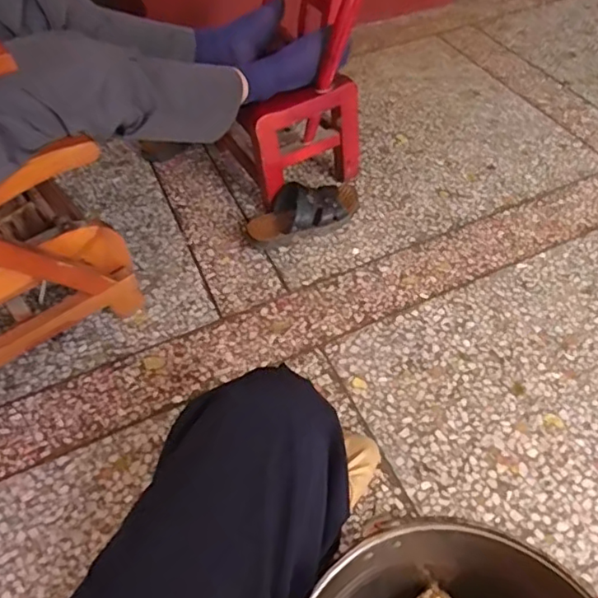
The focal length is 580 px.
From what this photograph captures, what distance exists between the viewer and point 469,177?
1.351 meters

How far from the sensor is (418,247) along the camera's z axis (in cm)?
122.5

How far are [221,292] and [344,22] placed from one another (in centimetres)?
57.8

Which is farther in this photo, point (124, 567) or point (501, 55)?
point (501, 55)

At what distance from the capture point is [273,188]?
4.176 feet

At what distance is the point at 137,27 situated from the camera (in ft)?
3.619

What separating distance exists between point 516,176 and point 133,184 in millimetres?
914

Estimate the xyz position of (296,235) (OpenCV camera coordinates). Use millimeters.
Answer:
(-4, -136, 1240)

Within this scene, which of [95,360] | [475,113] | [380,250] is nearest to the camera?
[95,360]

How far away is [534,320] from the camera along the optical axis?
1.090 metres

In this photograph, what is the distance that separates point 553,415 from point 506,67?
3.663 feet

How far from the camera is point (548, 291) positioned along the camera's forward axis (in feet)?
3.712

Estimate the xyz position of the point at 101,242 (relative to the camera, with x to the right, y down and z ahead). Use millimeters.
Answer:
(-333, -97, 993)

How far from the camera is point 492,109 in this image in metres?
1.513

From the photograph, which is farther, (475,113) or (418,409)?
(475,113)

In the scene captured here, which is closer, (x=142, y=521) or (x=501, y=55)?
(x=142, y=521)

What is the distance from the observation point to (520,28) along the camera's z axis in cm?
178.0

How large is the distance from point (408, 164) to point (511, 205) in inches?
10.45

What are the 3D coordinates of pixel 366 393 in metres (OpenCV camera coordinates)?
(0.116, 0.161, 1.016)

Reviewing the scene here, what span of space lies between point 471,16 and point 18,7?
142.9 centimetres

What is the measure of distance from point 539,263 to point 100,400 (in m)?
0.885

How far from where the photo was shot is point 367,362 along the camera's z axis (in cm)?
105.6

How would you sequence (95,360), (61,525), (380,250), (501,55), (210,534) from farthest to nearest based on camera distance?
(501,55) > (380,250) > (95,360) > (61,525) > (210,534)
